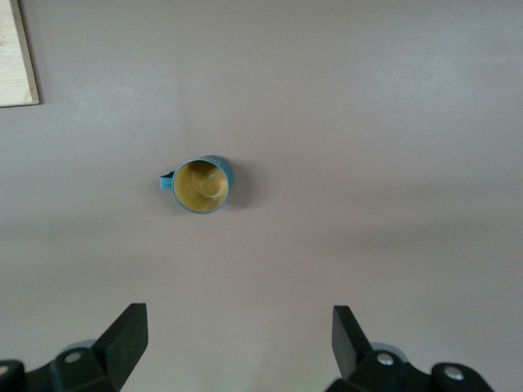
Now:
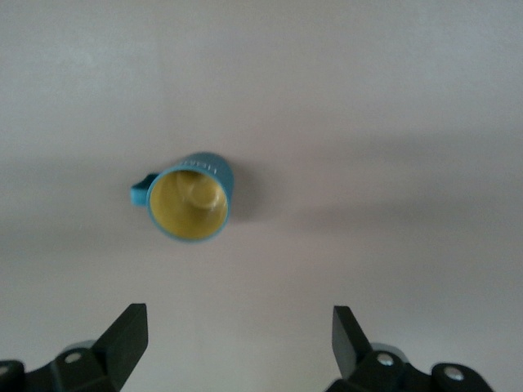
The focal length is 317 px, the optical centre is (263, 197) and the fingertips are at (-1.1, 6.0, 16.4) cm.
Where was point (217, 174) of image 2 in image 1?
[221, 165]
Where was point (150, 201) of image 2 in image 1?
[174, 185]
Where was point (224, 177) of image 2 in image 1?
[225, 168]
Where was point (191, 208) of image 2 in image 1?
[202, 196]
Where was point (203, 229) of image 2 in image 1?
[211, 206]
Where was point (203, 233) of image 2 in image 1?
[210, 208]
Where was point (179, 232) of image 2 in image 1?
[193, 208]
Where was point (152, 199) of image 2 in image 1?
[175, 184]
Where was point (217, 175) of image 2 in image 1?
[221, 166]
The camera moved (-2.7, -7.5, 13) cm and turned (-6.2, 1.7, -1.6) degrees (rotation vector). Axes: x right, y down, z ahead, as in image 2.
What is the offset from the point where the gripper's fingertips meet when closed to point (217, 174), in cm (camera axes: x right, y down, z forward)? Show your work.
Same point in image 1: (221, 165)
Lens distortion: small
Without the rotation = (221, 165) rotated by (6.2, -1.7, 1.6) degrees = (212, 128)
Parallax in y = 128 − 174 = -46 px
Pixels from centre = 128 − 197 = -69 px
Depth = (focal length × move down − pixels from centre × move ahead) / parallax = (317 × (-7.5) − (-69) × 13) / (-46) = (-2377.5 − (-897)) / (-46) = -1480.5 / (-46) = 32.2 cm
Right of the camera = (x − centre x) × depth / focal length = (217 − 263) × 32.2 / 317 = -4.7 cm
Down from the camera = (y − centre y) × depth / focal length = (174 − 197) × 32.2 / 317 = -2.3 cm
Offset = (right, down, depth) − fingertips = (-4.7, -2.3, 32.2) − (-1.1, 6.0, 16.4) = (-3.6, -8.3, 15.8) cm
Between the fingers? no
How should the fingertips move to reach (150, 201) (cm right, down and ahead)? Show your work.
Same point in image 1: (174, 185)
Lens distortion: small
Without the rotation = (174, 185) rotated by (6.2, -1.7, 1.6) degrees = (164, 147)
Parallax in y = 147 − 201 = -54 px
Pixels from centre = 147 − 197 = -50 px
Depth = (focal length × move down − pixels from centre × move ahead) / parallax = (317 × (-7.5) − (-50) × 13) / (-54) = (-2377.5 − (-650)) / (-54) = -1727.5 / (-54) = 32.0 cm
Right of the camera = (x − centre x) × depth / focal length = (150 − 263) × 32.0 / 317 = -11.4 cm
Down from the camera = (y − centre y) × depth / focal length = (201 − 197) × 32.0 / 317 = 0.4 cm
Offset = (right, down, depth) − fingertips = (-11.4, 0.4, 32.0) − (-1.1, 6.0, 16.4) = (-10.3, -5.6, 15.6) cm
Between the fingers? no
